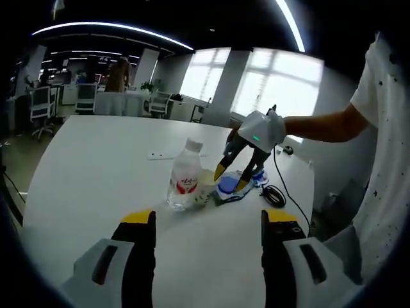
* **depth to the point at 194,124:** 1.24 m
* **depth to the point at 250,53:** 2.48 m
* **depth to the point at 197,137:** 0.89 m
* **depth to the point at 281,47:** 1.93 m
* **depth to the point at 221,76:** 3.09 m
